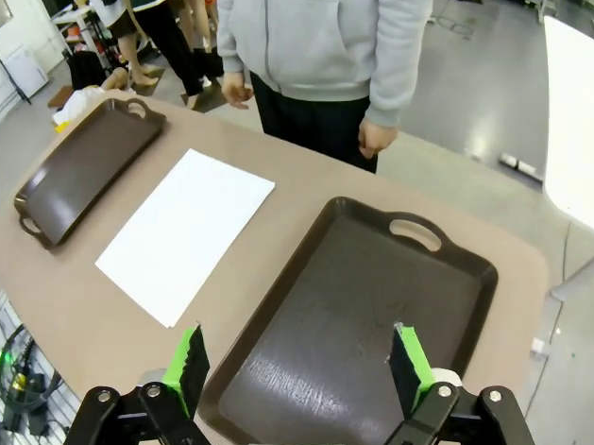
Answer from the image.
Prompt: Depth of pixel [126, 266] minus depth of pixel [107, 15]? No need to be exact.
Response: about -110cm

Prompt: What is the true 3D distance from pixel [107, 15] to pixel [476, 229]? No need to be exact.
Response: about 230cm

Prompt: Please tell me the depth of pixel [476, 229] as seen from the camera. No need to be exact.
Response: about 51cm

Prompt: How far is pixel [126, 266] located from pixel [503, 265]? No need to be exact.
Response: about 63cm

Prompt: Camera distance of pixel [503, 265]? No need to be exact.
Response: about 47cm

